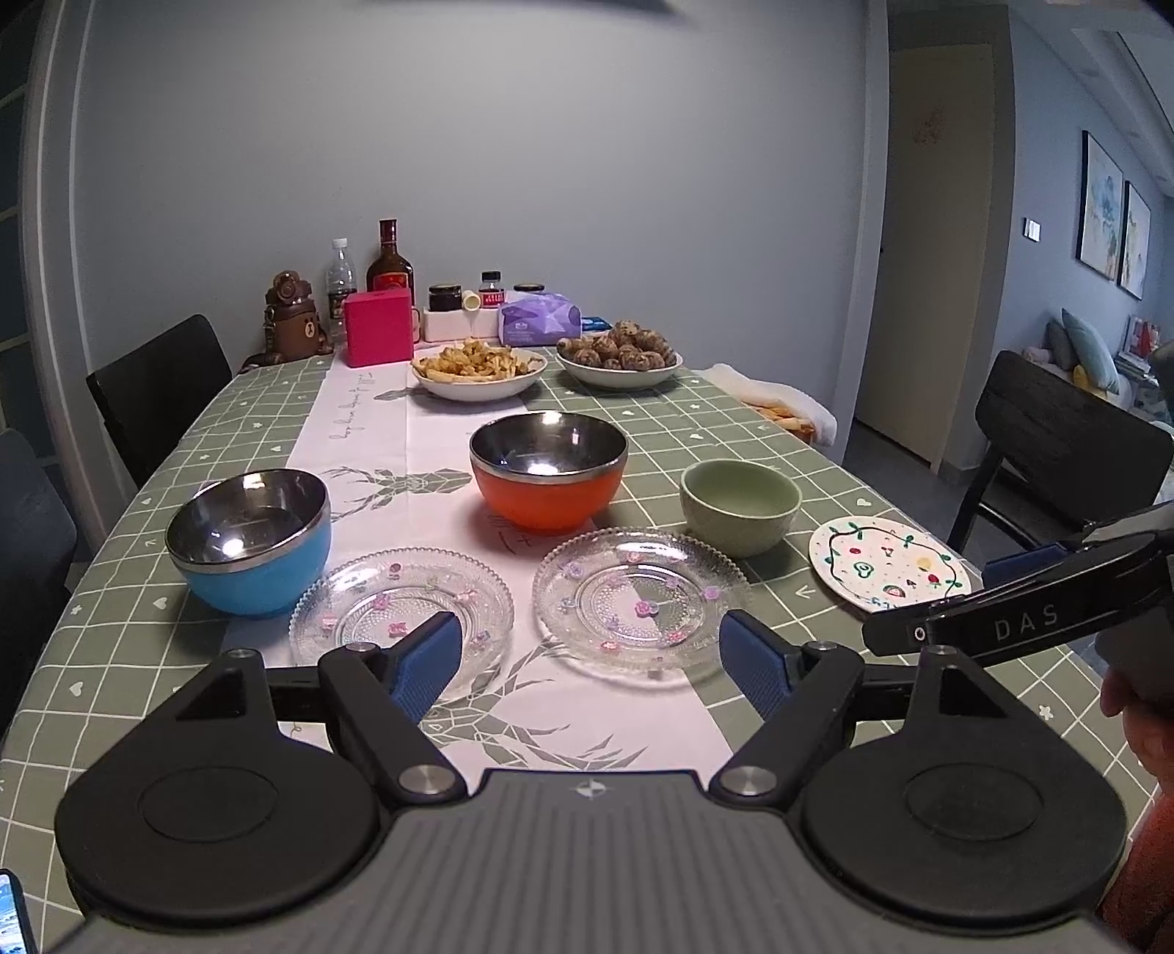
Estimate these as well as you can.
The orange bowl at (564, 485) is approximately 112 millimeters in width.
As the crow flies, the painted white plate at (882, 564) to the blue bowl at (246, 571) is 469 millimeters.
